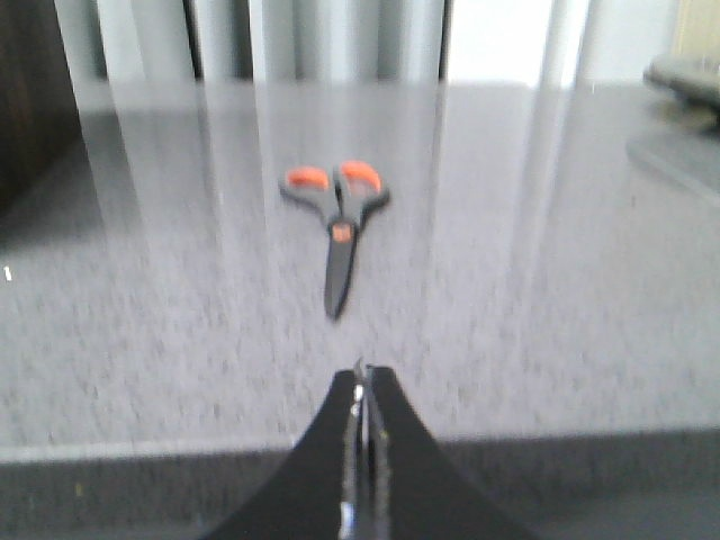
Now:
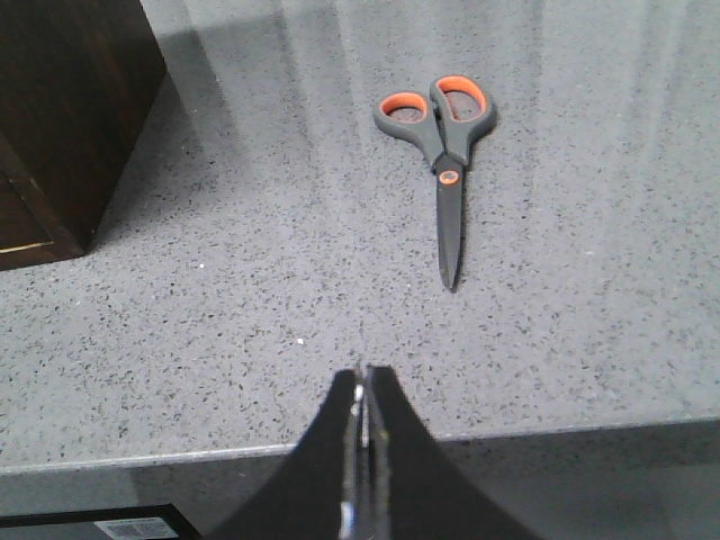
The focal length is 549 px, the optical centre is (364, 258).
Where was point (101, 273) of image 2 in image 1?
out of view
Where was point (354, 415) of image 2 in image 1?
on the gripper
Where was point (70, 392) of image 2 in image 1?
out of view
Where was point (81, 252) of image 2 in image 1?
out of view
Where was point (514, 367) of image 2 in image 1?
hidden
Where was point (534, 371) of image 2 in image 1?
hidden
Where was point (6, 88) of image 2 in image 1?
out of view
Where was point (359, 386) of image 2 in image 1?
on the gripper
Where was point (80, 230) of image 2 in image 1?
out of view
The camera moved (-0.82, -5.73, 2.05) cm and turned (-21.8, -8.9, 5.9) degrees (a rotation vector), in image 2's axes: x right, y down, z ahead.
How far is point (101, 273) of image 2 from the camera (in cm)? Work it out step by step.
In image 1: out of view, so can't triangulate
Estimated depth ≈ 31.8 cm
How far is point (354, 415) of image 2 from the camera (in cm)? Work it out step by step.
In image 1: it moves with the camera, so can't triangulate
Estimated depth ≈ 9.2 cm
